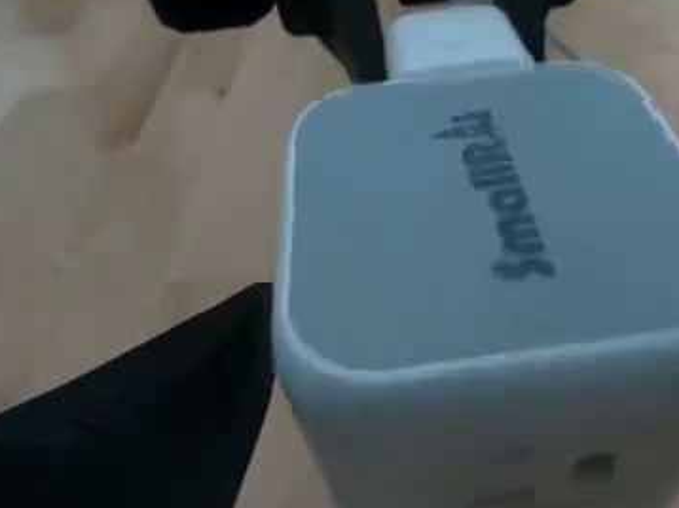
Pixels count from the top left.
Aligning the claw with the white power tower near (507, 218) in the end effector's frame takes 0.0 in to the right and 1.0 in up.
